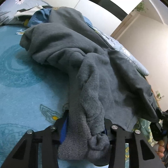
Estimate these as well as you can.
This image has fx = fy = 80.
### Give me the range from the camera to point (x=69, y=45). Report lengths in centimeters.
Close to 14 centimeters.

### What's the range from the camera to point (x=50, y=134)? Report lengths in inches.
The depth is 2 inches.

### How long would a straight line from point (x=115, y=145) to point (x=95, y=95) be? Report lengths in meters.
Estimated: 0.06 meters.

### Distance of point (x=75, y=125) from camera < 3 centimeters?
No.

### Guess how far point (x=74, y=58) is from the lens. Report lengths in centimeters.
It's about 12 centimeters away.

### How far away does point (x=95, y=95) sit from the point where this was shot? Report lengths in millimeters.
87 millimeters.

